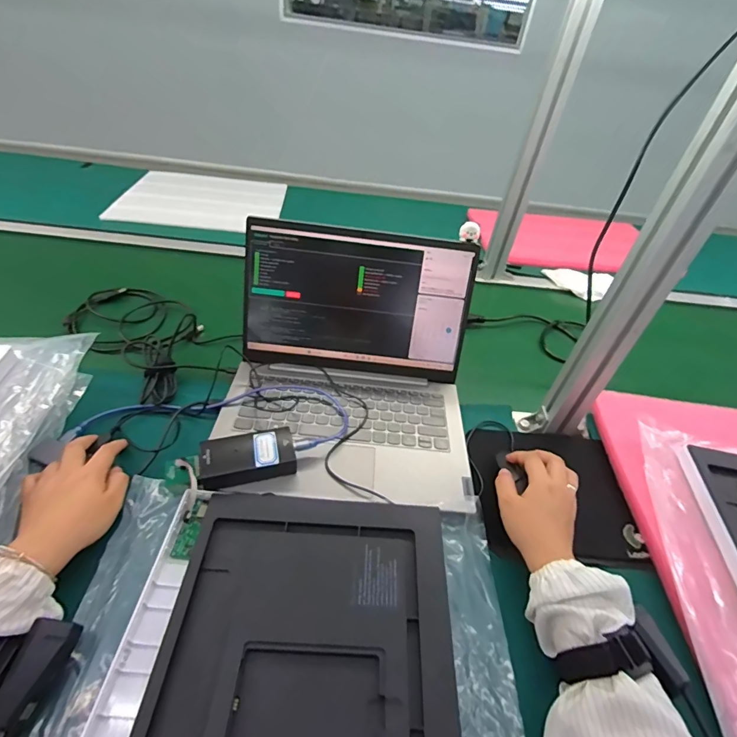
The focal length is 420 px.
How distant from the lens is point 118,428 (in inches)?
20.51

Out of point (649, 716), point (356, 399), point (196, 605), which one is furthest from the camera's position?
point (356, 399)

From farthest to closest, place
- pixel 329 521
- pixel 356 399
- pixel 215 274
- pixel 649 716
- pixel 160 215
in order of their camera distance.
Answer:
pixel 160 215, pixel 215 274, pixel 356 399, pixel 329 521, pixel 649 716

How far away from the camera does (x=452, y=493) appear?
0.485 metres

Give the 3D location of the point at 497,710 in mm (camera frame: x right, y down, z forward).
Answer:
(109, 290, 354)

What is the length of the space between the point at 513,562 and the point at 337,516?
0.648 ft

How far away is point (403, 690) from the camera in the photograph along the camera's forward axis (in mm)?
337

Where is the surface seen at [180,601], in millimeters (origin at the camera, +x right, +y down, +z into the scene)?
(-169, 209, 376)

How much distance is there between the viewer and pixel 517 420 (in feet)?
2.018

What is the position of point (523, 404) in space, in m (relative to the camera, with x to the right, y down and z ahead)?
(0.264, 0.061, 0.712)

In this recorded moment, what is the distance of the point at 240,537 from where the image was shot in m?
0.424

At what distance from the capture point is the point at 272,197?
1.223 m

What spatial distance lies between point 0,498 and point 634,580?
67.8 centimetres

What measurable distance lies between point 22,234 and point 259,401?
2.545ft

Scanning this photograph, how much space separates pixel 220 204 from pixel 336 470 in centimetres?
96.1

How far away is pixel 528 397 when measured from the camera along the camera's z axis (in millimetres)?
723

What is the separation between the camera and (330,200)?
4.015ft

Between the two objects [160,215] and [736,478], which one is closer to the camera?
[736,478]

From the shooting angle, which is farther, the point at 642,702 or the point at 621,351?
the point at 621,351

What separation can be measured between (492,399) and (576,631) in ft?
1.313

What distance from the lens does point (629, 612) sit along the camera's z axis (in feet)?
1.249

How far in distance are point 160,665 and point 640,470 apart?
1.852 ft

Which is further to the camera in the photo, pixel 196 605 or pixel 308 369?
pixel 308 369
